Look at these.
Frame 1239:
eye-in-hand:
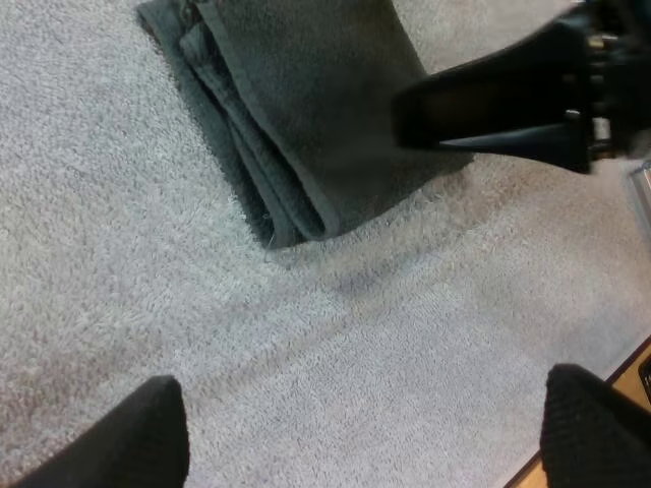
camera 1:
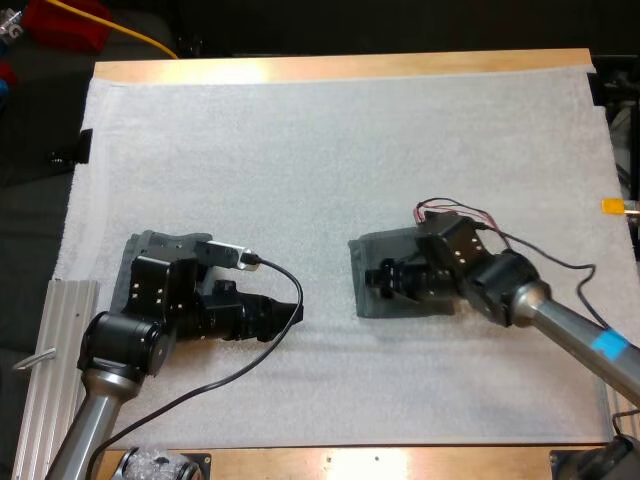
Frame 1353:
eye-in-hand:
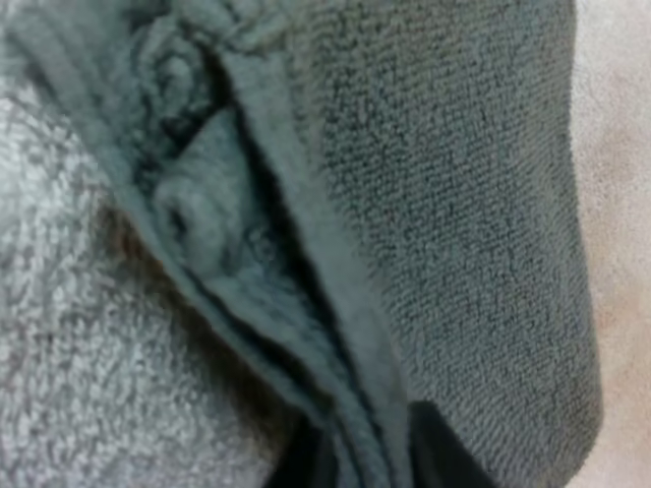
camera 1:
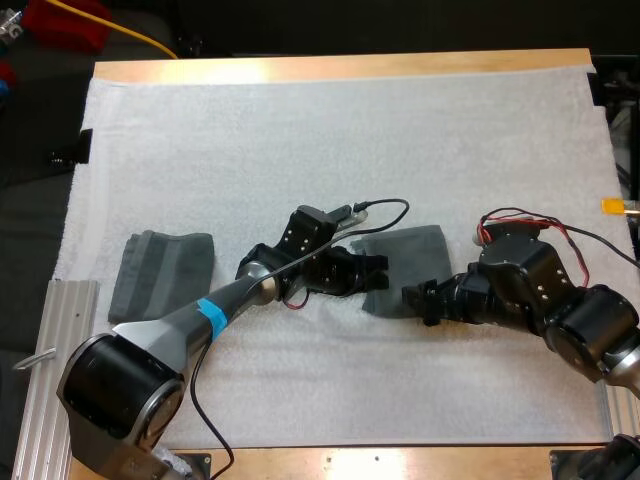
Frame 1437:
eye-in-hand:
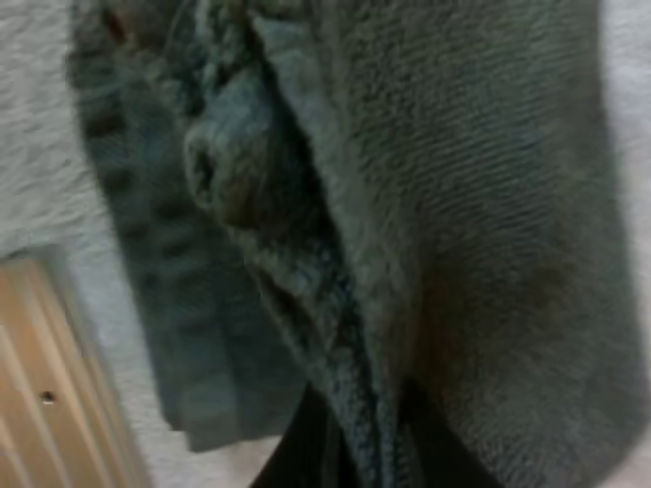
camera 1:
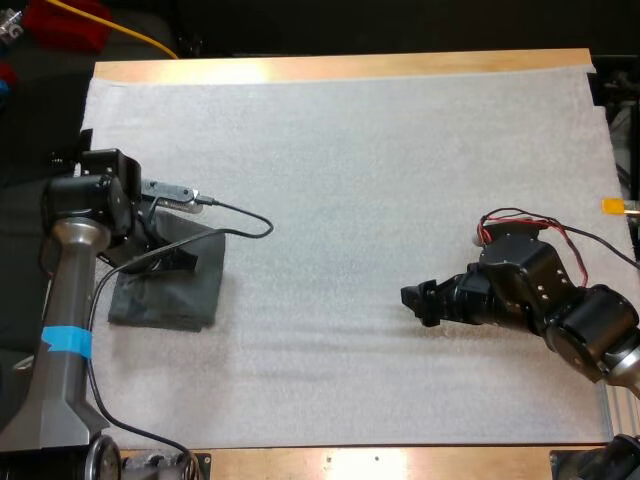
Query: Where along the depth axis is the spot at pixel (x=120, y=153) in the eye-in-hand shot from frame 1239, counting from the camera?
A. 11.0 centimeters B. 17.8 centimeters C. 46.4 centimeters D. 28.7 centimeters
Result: D. 28.7 centimeters
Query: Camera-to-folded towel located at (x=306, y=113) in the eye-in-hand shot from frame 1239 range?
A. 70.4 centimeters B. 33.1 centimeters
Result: B. 33.1 centimeters
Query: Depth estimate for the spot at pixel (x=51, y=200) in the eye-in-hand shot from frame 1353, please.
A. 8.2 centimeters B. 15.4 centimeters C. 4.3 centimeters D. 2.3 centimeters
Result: A. 8.2 centimeters
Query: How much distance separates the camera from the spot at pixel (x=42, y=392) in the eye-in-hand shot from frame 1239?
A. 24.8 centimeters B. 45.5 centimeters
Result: A. 24.8 centimeters
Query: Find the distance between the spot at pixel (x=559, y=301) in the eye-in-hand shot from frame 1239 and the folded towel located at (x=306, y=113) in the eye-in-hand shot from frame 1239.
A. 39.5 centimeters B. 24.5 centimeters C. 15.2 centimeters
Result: B. 24.5 centimeters
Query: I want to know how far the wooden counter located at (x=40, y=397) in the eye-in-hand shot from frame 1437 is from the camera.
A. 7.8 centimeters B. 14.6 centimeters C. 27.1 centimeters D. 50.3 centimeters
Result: C. 27.1 centimeters
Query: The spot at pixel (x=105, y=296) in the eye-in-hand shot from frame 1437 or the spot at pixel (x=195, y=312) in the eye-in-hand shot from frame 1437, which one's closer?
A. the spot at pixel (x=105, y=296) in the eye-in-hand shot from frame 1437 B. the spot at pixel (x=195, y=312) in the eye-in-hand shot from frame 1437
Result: B. the spot at pixel (x=195, y=312) in the eye-in-hand shot from frame 1437
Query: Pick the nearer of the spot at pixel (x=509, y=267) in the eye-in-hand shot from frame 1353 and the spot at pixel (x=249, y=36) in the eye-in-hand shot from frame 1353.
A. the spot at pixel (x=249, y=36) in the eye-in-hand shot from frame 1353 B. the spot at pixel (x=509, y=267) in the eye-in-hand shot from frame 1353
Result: A. the spot at pixel (x=249, y=36) in the eye-in-hand shot from frame 1353
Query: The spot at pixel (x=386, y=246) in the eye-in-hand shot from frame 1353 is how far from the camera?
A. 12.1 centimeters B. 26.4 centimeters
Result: A. 12.1 centimeters
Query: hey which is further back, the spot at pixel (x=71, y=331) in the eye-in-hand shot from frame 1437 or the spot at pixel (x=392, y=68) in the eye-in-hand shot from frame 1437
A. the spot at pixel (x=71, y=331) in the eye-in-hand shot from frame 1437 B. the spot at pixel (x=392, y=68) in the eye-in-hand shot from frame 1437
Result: A. the spot at pixel (x=71, y=331) in the eye-in-hand shot from frame 1437
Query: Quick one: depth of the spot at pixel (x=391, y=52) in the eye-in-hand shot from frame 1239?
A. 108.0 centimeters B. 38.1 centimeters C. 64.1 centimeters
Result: B. 38.1 centimeters
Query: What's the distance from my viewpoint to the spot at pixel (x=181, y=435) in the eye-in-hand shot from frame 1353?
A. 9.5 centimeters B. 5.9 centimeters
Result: A. 9.5 centimeters
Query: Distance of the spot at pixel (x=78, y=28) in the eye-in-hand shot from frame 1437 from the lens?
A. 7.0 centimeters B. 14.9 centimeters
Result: B. 14.9 centimeters
